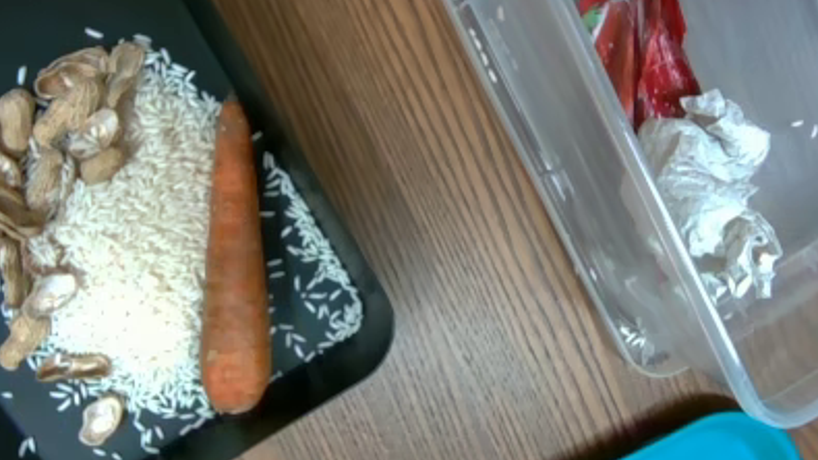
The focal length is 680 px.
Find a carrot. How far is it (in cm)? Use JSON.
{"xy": [237, 320], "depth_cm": 26.8}
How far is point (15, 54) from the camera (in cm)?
26.2
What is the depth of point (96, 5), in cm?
26.5
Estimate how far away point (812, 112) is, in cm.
34.2
